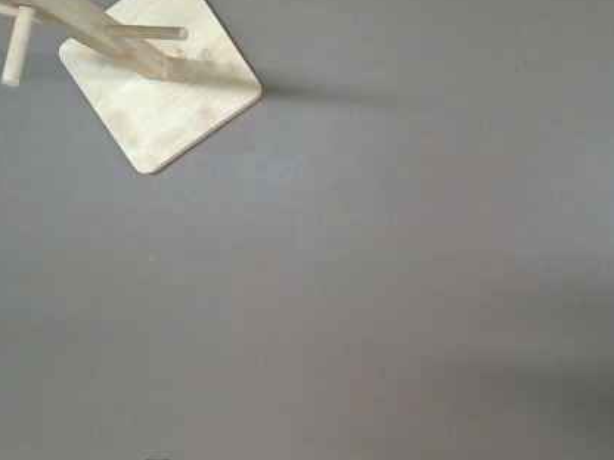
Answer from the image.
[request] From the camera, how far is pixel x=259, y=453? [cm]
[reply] 63.6 centimeters
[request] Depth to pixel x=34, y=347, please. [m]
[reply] 0.675 meters
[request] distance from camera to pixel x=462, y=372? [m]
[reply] 0.598 meters
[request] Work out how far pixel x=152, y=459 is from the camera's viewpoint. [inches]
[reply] 25.8 inches
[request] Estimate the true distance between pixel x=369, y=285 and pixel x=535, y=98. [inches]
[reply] 10.3 inches
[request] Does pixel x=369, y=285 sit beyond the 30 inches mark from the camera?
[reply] no
